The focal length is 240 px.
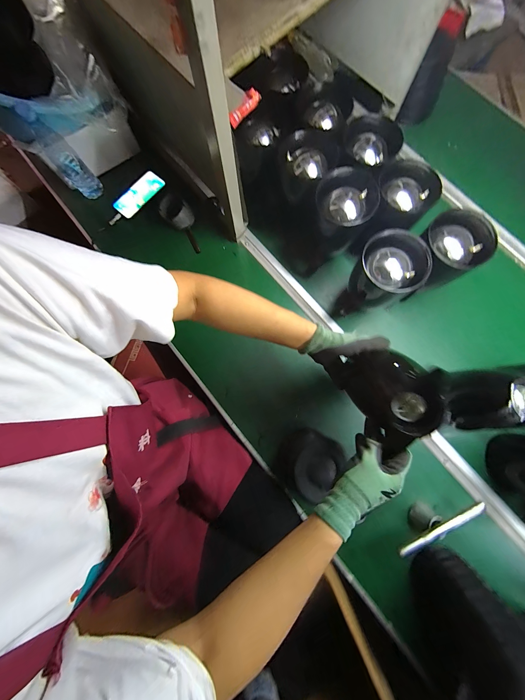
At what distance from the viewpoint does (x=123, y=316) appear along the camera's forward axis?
9.63 inches

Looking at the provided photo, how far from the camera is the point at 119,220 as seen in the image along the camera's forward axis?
2.384 feet

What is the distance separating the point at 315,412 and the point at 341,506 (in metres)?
0.260

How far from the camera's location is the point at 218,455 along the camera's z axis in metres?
0.530

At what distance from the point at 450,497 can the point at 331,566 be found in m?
0.656

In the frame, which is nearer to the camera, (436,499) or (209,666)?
(209,666)

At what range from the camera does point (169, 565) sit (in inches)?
18.18

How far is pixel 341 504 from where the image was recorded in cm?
31.9

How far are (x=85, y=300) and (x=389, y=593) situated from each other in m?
0.745

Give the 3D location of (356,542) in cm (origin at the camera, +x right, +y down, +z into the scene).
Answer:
(22.2, 45.9, 57.3)

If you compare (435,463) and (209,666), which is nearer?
(209,666)

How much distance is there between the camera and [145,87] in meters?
0.680

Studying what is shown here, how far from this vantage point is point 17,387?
171mm

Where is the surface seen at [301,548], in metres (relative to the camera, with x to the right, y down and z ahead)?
(0.050, 0.253, 0.307)

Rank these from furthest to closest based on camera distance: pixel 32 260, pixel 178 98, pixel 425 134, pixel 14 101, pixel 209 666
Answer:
1. pixel 425 134
2. pixel 178 98
3. pixel 14 101
4. pixel 209 666
5. pixel 32 260

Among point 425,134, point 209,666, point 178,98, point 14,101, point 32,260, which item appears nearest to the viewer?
point 32,260

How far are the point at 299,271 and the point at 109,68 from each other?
759 mm

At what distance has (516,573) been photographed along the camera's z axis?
1.755 ft

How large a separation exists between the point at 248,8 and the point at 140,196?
1.536 ft

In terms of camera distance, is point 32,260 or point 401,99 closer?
point 32,260

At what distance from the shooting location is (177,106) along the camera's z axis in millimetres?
696

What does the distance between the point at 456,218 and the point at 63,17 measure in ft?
3.282

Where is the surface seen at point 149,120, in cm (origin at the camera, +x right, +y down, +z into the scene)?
(-35.6, -71.8, 75.8)
